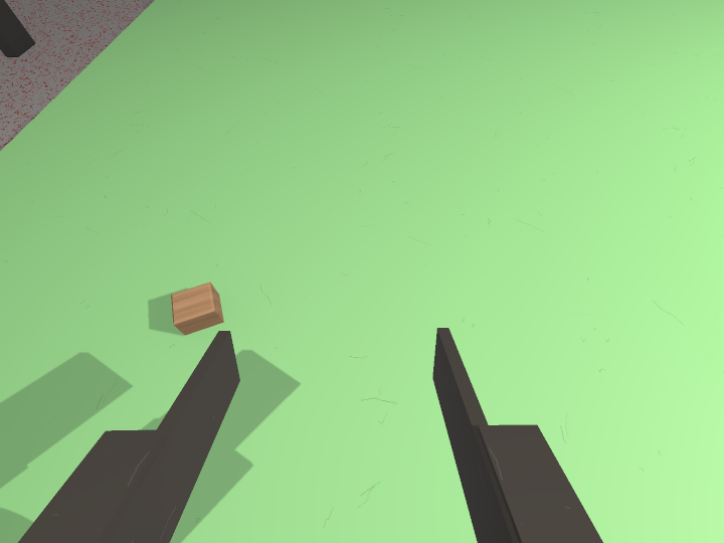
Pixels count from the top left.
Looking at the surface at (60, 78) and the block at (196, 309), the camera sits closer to the block at (196, 309).
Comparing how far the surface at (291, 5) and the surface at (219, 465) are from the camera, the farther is the surface at (291, 5).
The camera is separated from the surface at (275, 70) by 36.9 centimeters.
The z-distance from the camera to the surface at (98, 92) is 36.0 centimeters.
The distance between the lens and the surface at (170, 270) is 22.8 centimeters.
